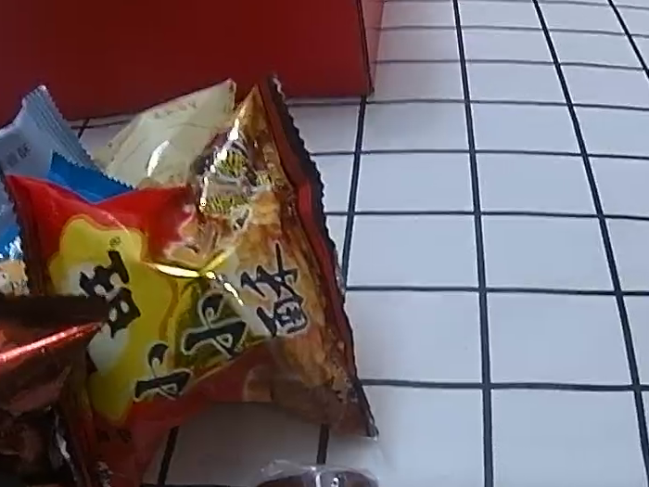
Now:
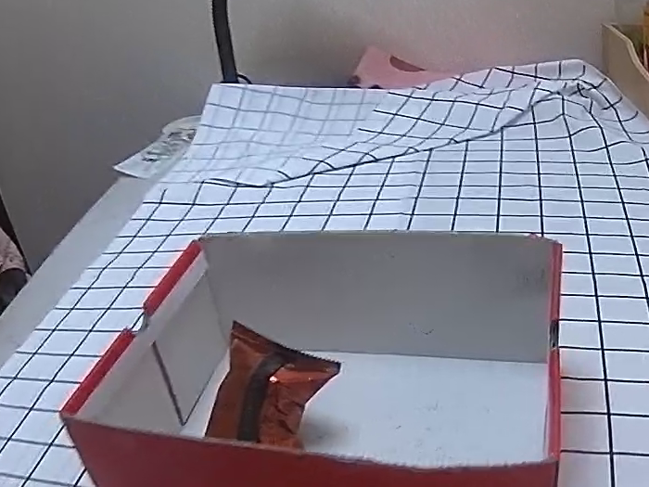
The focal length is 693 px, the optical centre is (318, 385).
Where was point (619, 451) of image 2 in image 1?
out of view
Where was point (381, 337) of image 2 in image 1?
out of view
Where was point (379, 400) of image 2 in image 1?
out of view
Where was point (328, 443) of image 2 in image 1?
hidden
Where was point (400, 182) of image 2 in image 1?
out of view
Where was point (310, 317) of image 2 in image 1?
out of view
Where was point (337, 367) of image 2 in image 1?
out of view
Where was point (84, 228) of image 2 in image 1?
out of view
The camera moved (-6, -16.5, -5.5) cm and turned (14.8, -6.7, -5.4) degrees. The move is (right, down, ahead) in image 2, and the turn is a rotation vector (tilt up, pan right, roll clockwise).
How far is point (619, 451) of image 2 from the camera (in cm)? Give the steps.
Same point in image 1: out of view, so can't triangulate
Estimated depth ≈ 43.8 cm
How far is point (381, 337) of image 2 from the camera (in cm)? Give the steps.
Same point in image 1: out of view, so can't triangulate
Estimated depth ≈ 54.4 cm
